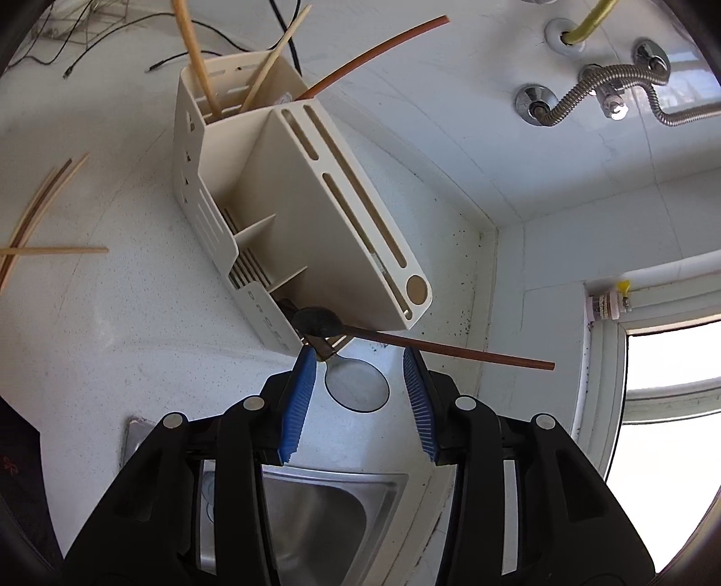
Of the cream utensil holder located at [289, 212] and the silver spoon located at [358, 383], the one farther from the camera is the cream utensil holder.
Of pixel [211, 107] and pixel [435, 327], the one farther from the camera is pixel [435, 327].
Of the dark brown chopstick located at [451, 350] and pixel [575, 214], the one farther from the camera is pixel [575, 214].
